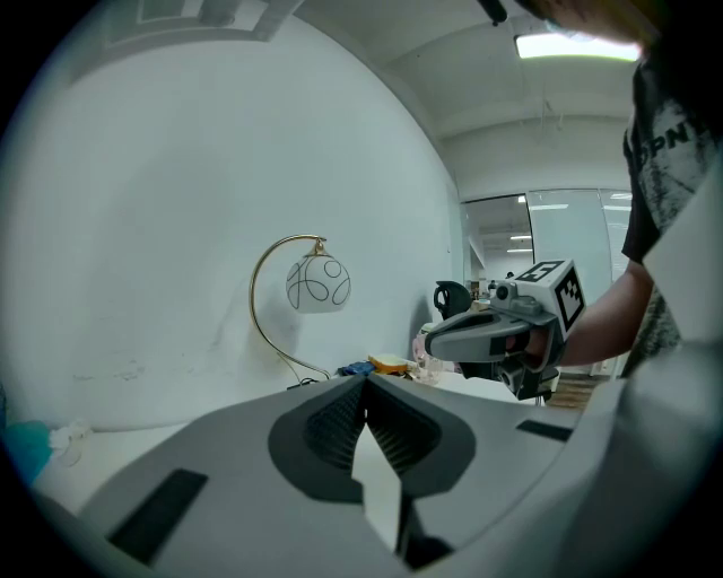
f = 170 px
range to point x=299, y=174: 0.45 m
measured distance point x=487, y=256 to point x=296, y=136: 7.35 m
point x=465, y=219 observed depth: 2.07 m
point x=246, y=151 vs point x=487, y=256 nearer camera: point x=246, y=151
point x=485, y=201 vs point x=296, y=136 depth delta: 1.60 m
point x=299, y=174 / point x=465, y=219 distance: 2.38 m
